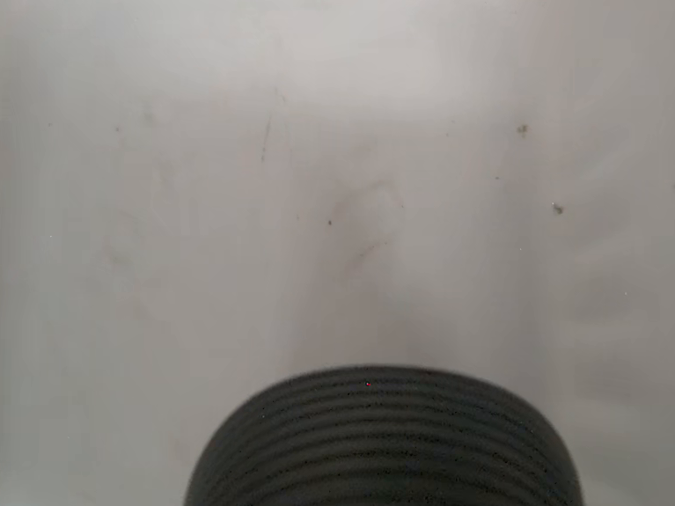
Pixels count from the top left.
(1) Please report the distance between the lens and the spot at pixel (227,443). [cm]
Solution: 7.9 centimetres
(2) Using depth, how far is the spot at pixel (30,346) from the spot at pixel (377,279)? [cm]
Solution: 8.0 centimetres
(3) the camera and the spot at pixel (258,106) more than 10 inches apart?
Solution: nope
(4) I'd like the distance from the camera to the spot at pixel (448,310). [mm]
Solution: 136 millimetres
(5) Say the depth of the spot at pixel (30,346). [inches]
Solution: 5.5 inches
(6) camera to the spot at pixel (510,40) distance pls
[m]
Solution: 0.141 metres
